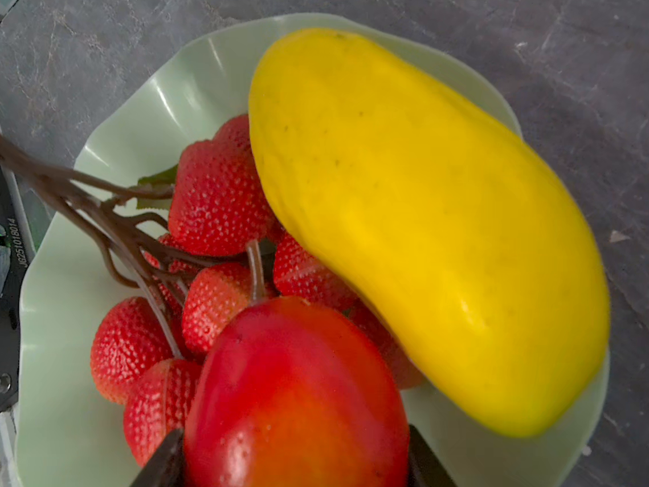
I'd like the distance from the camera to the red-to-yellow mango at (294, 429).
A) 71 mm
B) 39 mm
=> A)
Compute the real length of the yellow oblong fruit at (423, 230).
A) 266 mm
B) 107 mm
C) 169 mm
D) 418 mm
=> B)
